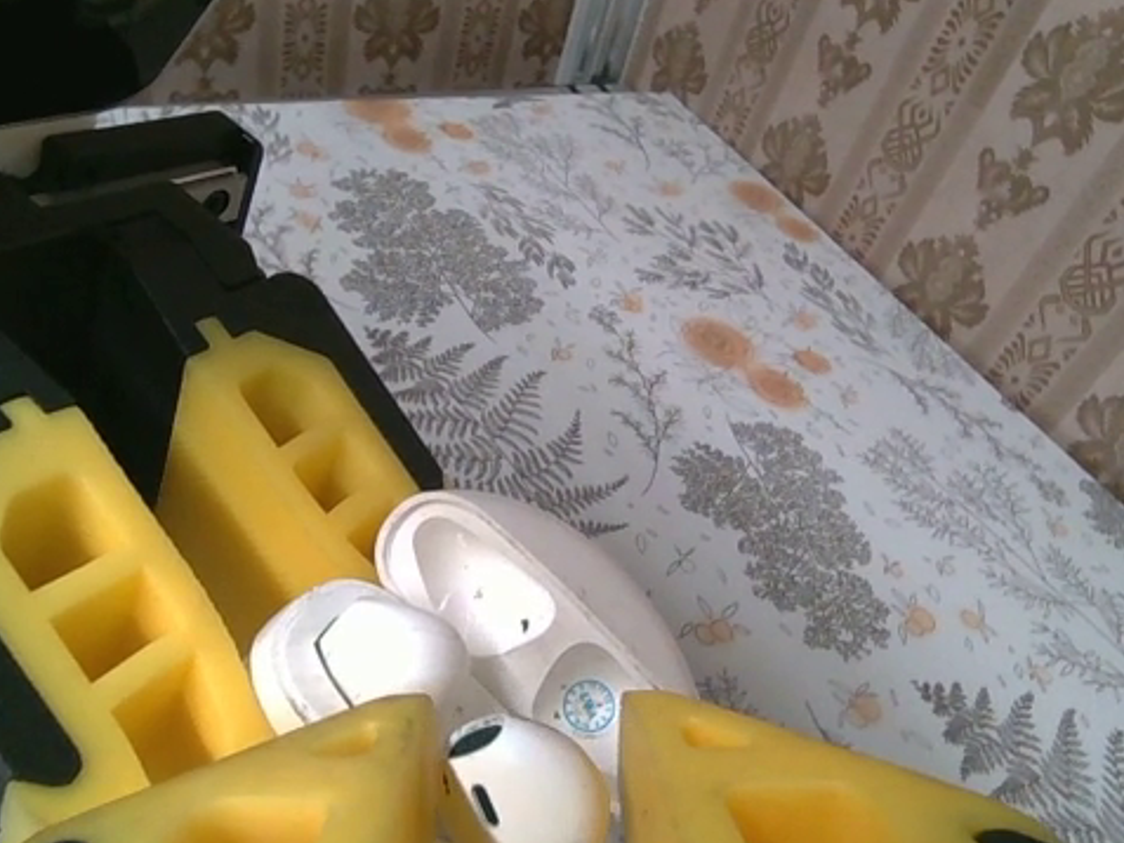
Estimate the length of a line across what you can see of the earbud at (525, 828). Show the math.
True size ~ 1.6 cm
Edge pixels: (446, 828), (609, 828)
Apparent size = 609 - 446 = 163 px
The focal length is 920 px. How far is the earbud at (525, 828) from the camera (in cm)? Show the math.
Distance from the camera = focal length * true size / apparent size = 920 * 1.6 / 163 = 9.0 cm
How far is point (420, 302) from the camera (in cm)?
47.5
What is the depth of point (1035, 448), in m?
0.50
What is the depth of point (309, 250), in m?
0.49
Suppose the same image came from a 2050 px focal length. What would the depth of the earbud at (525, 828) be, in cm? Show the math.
Distance from the camera = focal length * true size / apparent size = 2050 * 1.6 / 163 = 20.1 cm
